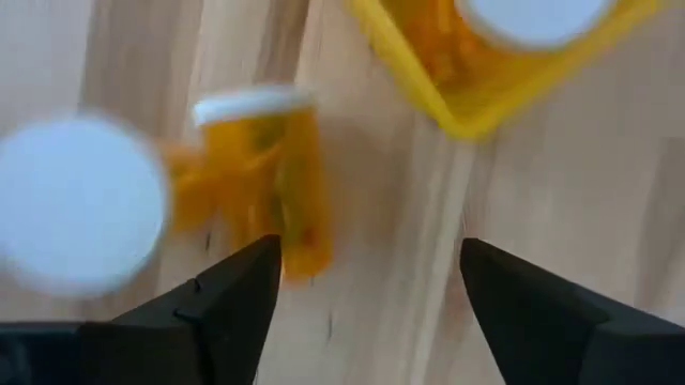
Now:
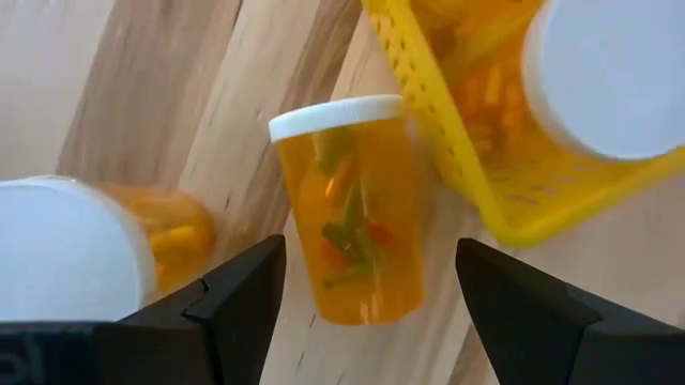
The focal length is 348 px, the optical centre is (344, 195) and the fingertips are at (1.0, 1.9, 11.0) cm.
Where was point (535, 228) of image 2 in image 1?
[485, 118]
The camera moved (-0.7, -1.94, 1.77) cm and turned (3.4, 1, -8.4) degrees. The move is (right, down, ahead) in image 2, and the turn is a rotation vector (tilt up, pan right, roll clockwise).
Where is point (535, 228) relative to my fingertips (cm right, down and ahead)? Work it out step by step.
Match in image 1: (485, 118)
Lens distortion: small
With the camera's turn undone = (485, 118) rotated by (-3.4, -1, 8.4) degrees = (485, 160)
Parallax in y = 160 - 228 = -68 px
Pixels from centre = 160 - 195 = -35 px
Depth = (focal length · move down - pixels from centre · move ahead) / parallax = (348 · (-1.94) - (-35) · 1.77) / (-68) = (-675.12 - (-61.95)) / (-68) = -613.17 / (-68) = 9.0 cm
Right of the camera = (x - centre x) · depth / focal length = (535 - 344) · 9.0 / 348 = 4.9 cm
Down from the camera = (y - centre y) · depth / focal length = (228 - 195) · 9.0 / 348 = 0.9 cm
From the fingertips = (right, down, depth) - fingertips = (4.9, 0.9, 9.0) - (1.0, 1.9, 11.0) = (3.9, -1.0, -2.0) cm
Would the fingertips close on that exact spot? maybe
